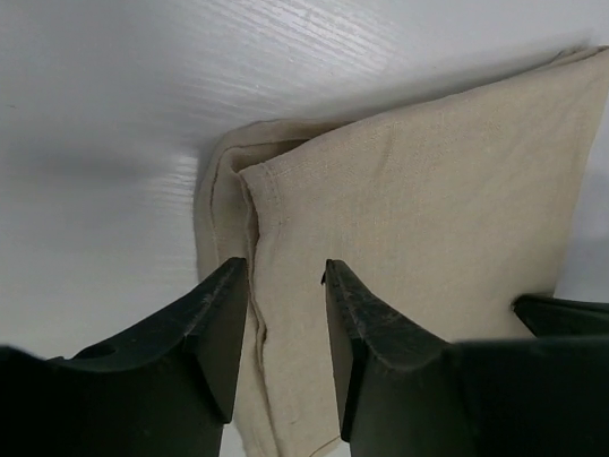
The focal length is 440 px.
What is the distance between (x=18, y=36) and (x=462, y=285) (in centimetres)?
27.6

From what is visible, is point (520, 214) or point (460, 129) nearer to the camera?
point (460, 129)

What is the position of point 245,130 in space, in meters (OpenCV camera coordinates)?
(-0.024, -0.040, 0.182)

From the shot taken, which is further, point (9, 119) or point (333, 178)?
point (333, 178)

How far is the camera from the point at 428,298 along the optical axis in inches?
11.38

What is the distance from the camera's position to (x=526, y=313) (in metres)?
0.33

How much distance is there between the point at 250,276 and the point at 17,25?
0.13 meters

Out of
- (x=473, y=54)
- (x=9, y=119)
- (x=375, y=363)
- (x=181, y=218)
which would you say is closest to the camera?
(x=375, y=363)

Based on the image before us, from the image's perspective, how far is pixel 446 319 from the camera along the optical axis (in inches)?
12.19

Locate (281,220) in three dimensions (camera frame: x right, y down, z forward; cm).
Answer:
(-1.1, -0.4, 20.2)

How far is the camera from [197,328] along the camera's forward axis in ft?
0.29

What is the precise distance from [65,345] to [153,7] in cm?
14.3

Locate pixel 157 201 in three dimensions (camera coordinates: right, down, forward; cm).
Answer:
(-5.9, -1.1, 17.9)

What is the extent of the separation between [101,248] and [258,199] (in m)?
0.07

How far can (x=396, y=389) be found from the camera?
5.1cm

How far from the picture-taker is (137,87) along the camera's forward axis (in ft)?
0.51

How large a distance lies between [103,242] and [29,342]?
0.176 feet

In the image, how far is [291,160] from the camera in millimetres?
191

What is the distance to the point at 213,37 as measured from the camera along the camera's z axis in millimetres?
159

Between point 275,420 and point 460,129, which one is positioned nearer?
point 460,129

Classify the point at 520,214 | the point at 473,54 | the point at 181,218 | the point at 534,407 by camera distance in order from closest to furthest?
1. the point at 534,407
2. the point at 181,218
3. the point at 473,54
4. the point at 520,214

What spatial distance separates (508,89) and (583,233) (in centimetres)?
18.8

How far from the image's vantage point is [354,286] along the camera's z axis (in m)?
0.11
